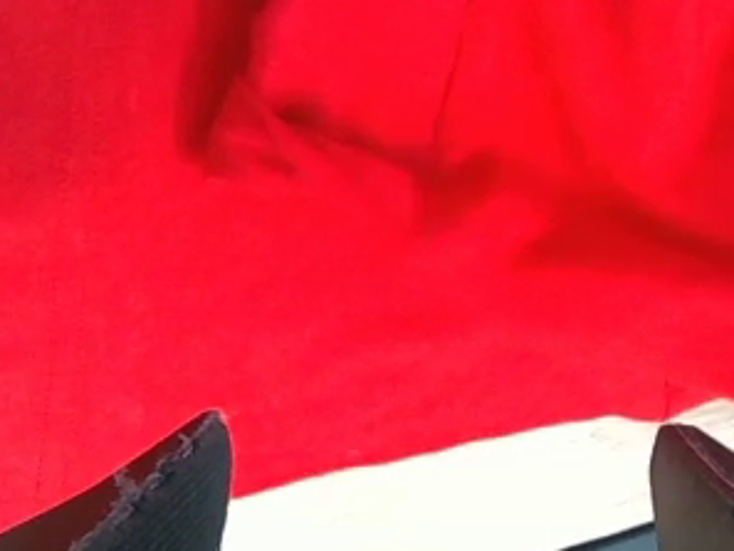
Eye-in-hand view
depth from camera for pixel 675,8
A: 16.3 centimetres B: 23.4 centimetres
B

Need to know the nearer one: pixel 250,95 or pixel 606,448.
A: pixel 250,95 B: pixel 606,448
A

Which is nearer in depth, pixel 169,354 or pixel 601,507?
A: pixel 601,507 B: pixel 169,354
B

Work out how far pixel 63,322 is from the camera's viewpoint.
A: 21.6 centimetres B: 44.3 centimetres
A

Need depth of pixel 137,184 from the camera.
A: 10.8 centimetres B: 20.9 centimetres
B

